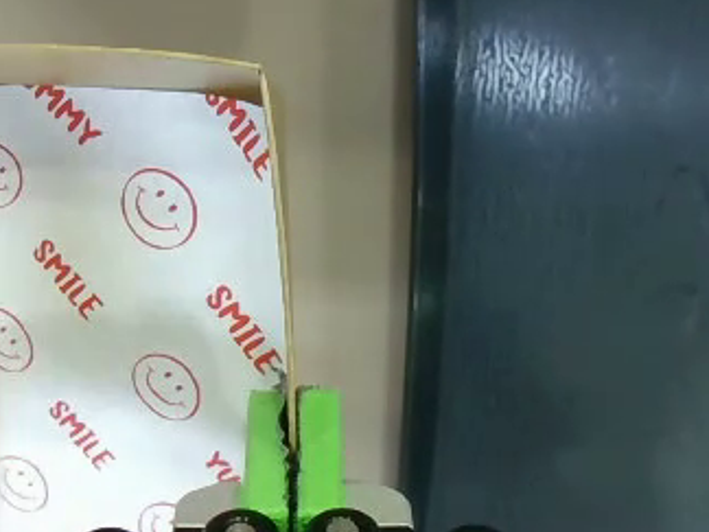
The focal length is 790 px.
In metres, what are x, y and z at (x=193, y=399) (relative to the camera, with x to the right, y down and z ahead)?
(-0.033, 0.028, 0.160)

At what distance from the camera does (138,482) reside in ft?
0.573

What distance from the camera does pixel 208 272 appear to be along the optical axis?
147 mm

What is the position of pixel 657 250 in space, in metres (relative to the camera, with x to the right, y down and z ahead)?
(0.142, -0.006, 0.355)

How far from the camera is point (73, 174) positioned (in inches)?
5.62

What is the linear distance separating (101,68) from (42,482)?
0.104 metres

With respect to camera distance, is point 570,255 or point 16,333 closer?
point 16,333

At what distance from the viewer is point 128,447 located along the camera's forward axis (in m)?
0.169

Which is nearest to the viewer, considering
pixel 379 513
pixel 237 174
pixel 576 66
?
pixel 379 513

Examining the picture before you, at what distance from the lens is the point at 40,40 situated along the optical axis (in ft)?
1.044

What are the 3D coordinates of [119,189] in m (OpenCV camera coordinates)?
(-0.043, -0.014, 0.142)

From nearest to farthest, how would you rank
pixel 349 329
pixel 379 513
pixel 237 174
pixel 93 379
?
pixel 379 513 < pixel 237 174 < pixel 93 379 < pixel 349 329

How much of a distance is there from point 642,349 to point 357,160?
0.168 meters

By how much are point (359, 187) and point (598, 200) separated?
4.24 inches

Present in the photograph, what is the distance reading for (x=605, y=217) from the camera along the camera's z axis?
1.145 feet

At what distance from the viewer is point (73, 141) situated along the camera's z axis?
5.55 inches

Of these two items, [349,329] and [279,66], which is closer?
[279,66]

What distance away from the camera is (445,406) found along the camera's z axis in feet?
1.256

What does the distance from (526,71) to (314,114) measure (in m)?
0.093

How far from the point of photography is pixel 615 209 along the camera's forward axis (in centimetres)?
34.8

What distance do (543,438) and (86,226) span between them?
0.991 feet

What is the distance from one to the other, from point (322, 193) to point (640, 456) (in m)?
0.219

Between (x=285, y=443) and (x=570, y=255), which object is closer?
(x=285, y=443)
